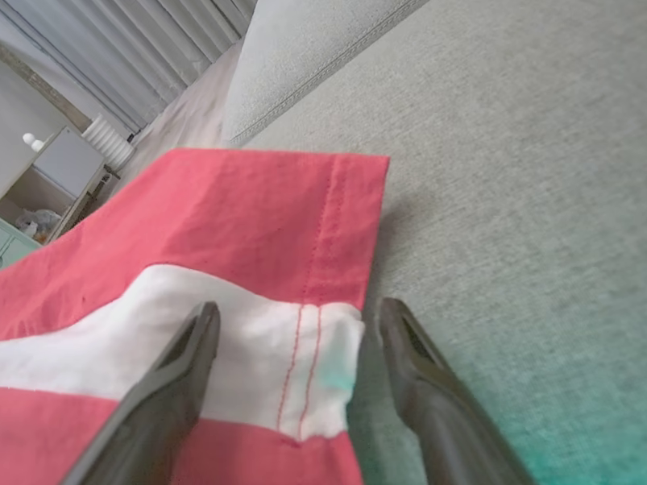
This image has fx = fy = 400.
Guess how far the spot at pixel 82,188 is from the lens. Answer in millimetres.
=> about 2505 mm
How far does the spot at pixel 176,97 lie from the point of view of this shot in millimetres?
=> about 3535 mm
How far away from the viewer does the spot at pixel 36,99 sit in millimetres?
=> about 2934 mm
